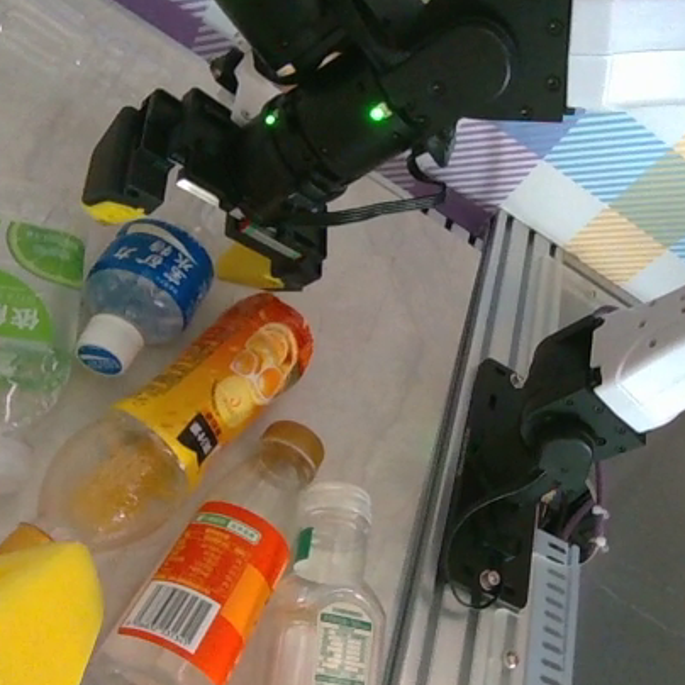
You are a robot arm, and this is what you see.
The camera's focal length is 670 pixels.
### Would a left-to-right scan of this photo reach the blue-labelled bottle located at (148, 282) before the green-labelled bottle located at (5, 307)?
No.

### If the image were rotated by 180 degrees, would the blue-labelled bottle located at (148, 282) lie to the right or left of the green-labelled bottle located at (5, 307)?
Left.

